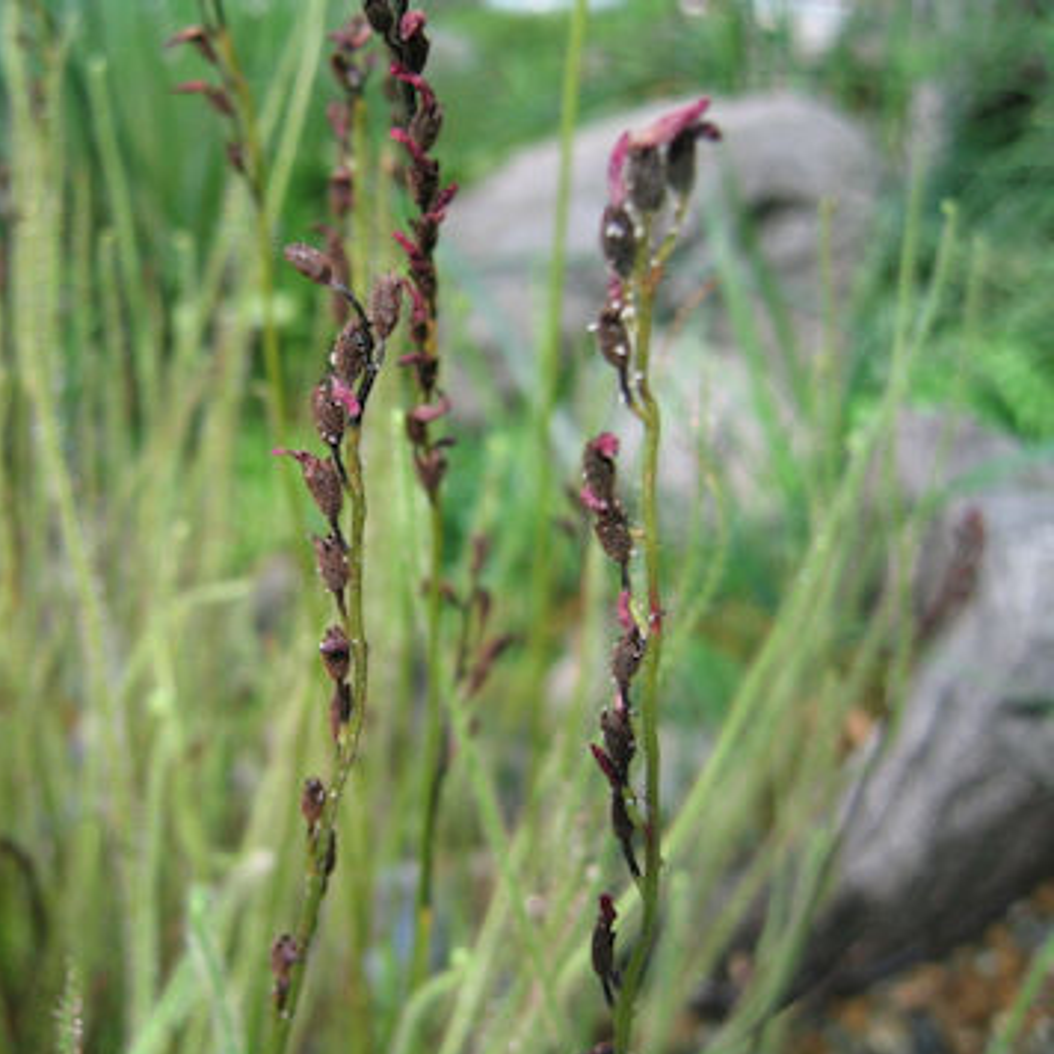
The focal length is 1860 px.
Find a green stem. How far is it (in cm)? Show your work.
Pixel: (433, 747)
Opposite edges: (415, 984), (439, 504)
Span in pixels = sqrt((439 - 415)^2 + (984 - 504)^2) = 481 px
Physical span ≈ 6.7 cm
Distance = focal length * physical span / span in pixels = 1860 * 6.7 / 481 = 25.9 cm
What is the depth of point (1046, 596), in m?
0.37
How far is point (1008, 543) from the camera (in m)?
0.38
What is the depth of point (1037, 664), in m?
0.36
